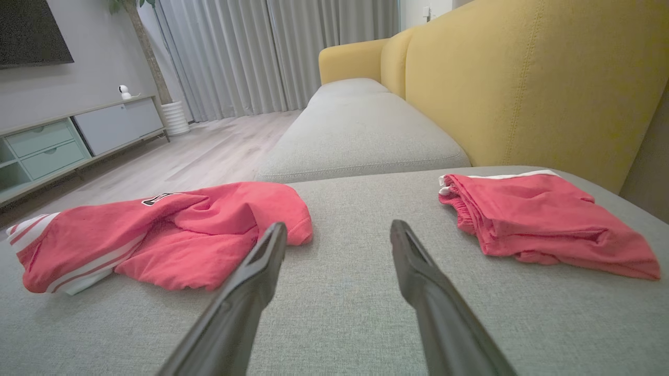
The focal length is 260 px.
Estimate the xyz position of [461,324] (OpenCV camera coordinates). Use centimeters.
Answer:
(3.2, 2.9, 6.4)

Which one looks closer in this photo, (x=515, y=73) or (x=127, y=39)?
(x=515, y=73)

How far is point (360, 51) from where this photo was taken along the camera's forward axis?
2.492 metres

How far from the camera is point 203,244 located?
27.1cm

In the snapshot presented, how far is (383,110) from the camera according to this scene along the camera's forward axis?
973 mm

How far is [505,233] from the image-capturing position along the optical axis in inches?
9.05

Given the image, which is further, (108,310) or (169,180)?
(169,180)

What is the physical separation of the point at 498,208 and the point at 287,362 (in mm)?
228

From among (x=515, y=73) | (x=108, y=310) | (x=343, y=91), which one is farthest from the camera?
(x=343, y=91)

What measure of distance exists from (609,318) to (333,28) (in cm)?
379.6

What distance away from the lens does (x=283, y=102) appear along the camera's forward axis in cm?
362.1

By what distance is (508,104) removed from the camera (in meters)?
0.512

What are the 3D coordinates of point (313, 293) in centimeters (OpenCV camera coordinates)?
(-1.9, 7.6, 23.2)

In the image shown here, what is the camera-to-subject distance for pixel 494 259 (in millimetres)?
243

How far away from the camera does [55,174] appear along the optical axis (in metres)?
1.674

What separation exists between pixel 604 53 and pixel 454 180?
424mm

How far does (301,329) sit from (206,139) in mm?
2888

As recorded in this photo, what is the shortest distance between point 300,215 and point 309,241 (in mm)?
30

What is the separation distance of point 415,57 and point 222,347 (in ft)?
4.634

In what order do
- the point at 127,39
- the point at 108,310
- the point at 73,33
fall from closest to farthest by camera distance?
the point at 108,310
the point at 73,33
the point at 127,39

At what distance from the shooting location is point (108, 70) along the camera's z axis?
240.2 cm

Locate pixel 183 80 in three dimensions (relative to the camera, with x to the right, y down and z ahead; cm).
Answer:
(-210.6, -179.4, 352.3)
